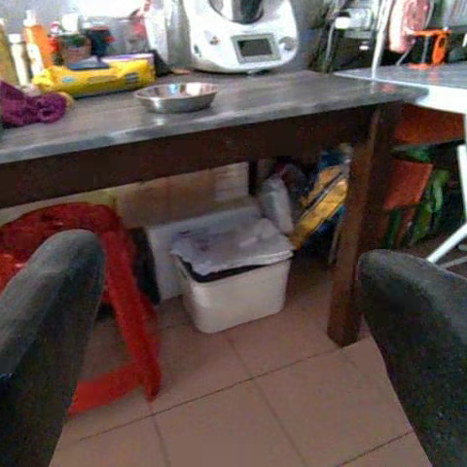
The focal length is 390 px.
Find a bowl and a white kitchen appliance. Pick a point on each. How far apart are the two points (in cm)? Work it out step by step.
Bowl: pixel (154, 99), depth ≈ 64.9 cm
White kitchen appliance: pixel (237, 36), depth ≈ 100.0 cm
Gap across the image ≈ 32.8 cm
Depth gap = 100.0 - 64.9 = 35.1 cm
Straight-line distance = √(gap across the image² + depth gap²) = √(32.8² + 35.1²) = 48.0 cm
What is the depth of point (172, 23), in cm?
113.8
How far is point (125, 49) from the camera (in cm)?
112.2
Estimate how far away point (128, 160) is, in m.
0.62
